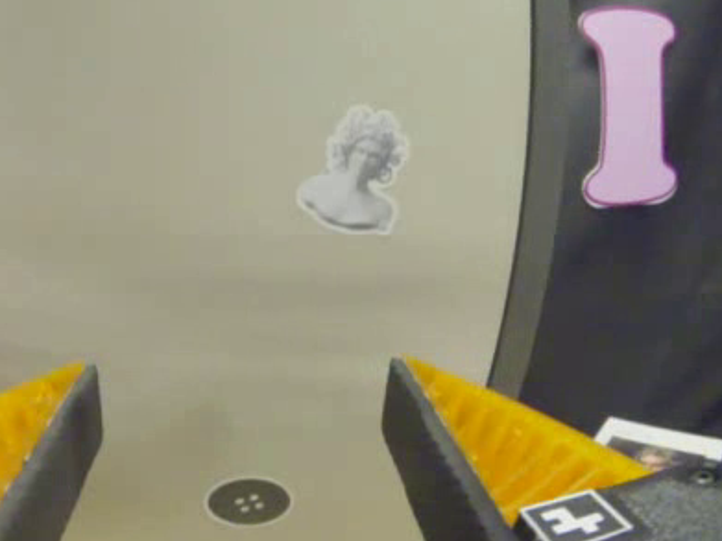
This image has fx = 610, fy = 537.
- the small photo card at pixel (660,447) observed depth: 27.1 in.
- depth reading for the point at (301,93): 7.9 in.
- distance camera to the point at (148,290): 8.9 in.
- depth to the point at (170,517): 11.2 in.
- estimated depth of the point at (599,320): 39.0 in.
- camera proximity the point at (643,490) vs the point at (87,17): The point at (643,490).
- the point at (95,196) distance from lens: 8.1 in.
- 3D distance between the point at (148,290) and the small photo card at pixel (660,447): 28.6 in.
